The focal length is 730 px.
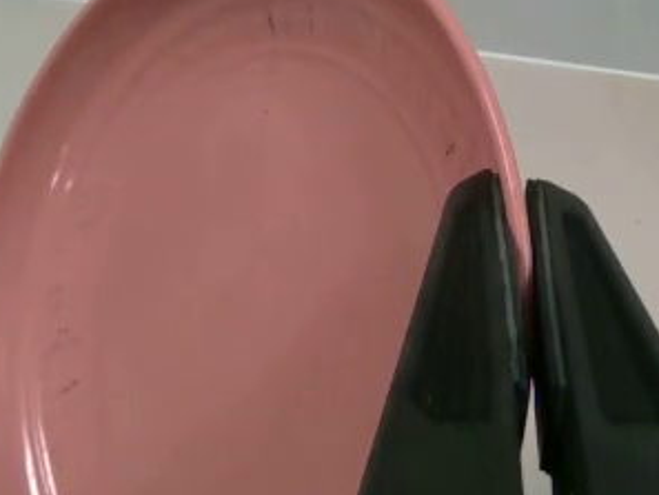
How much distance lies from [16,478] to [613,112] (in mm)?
657

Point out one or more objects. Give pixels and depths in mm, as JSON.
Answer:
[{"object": "round pink plate", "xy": [218, 267], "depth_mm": 173}]

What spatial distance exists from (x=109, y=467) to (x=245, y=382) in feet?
0.146

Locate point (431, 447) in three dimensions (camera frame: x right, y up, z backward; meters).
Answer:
(0.011, -0.021, -0.077)

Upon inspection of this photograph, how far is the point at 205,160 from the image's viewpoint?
0.581 feet

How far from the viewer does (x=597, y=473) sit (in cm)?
7.1

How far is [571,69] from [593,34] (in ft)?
0.163

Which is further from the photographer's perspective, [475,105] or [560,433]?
[475,105]

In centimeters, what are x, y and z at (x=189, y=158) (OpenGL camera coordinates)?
(-3.2, 2.1, -18.0)

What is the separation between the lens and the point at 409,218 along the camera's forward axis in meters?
0.138

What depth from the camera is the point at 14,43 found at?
0.815m

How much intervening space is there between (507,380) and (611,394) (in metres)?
0.012

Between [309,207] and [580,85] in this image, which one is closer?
[309,207]

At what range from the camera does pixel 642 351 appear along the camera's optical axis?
8.2 cm

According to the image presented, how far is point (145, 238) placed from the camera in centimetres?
18.8

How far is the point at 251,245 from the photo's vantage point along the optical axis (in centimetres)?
16.7

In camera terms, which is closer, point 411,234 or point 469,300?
point 469,300

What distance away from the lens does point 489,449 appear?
0.247 ft
